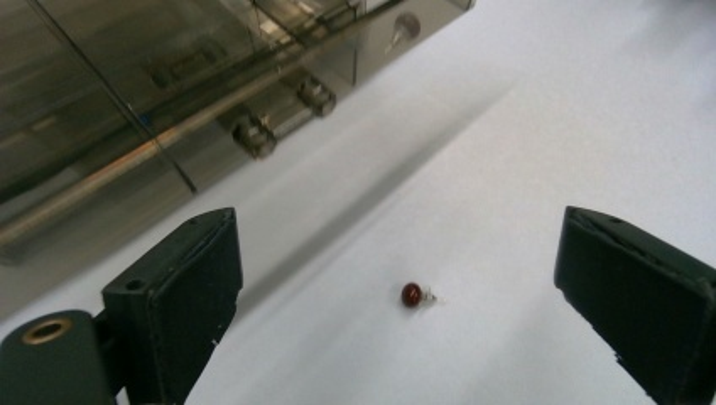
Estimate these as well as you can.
What's the z-distance of the spot at <439, 125> from the camera?
[1] 22.5 cm [2] 4.7 cm [3] 10.3 cm [4] 2.1 cm
[1] 22.5 cm

What is the distance between the camera and the short pale stub near <412, 296>?
[1] 72.8 cm [2] 35.0 cm [3] 16.8 cm
[3] 16.8 cm

how far apart the spot at <524, 242> and the short pale stub near <412, 296>
[1] 3.8 cm [2] 2.1 cm [3] 6.8 cm [4] 1.2 cm
[3] 6.8 cm

Is the spot at <524, 242> or is the spot at <281, 88> the farther one from the camera?
[1] the spot at <524, 242> [2] the spot at <281, 88>
[1] the spot at <524, 242>

Checking: how far is the spot at <431, 39> from my camera right now?
[1] 53.2 cm [2] 106.8 cm [3] 26.5 cm [4] 13.2 cm
[3] 26.5 cm

distance from camera to the spot at <228, 75>?
[1] 29.6 cm [2] 18.8 cm
[2] 18.8 cm

Quick one: the spot at <554, 232> or the spot at <581, 100>, which is farther out from the camera?
[1] the spot at <554, 232> [2] the spot at <581, 100>
[2] the spot at <581, 100>

